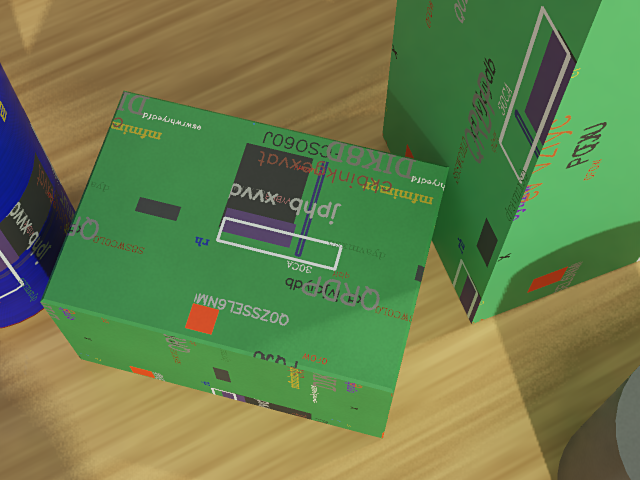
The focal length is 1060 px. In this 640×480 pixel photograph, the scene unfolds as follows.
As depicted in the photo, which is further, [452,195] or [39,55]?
[39,55]

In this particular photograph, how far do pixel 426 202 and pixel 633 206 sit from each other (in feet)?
0.17

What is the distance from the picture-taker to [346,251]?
0.27 meters

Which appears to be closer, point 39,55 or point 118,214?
point 118,214

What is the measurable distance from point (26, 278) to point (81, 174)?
0.176ft

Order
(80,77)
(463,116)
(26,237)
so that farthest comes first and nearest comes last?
1. (80,77)
2. (26,237)
3. (463,116)

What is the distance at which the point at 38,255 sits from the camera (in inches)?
11.32

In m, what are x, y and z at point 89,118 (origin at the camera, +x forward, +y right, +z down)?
(0.341, -0.074, -0.039)

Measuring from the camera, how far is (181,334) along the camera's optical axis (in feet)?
0.85

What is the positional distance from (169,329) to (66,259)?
0.03 m

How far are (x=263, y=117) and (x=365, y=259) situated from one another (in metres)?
0.09

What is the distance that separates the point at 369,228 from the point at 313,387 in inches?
1.69

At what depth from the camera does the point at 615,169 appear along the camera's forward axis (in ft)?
0.79

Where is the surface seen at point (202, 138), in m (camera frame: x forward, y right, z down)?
(0.281, -0.031, -0.027)

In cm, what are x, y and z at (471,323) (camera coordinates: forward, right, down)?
(31.2, 4.5, 2.5)

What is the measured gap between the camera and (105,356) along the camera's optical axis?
0.30 meters

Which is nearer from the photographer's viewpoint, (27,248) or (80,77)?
(27,248)

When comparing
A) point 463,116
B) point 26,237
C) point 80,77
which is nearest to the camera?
point 463,116

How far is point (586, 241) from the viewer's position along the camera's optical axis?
11.09 inches

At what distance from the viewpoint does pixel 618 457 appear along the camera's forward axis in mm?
235

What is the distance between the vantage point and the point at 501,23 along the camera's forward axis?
21.0cm

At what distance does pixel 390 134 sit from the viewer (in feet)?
1.07

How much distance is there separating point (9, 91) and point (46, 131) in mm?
93
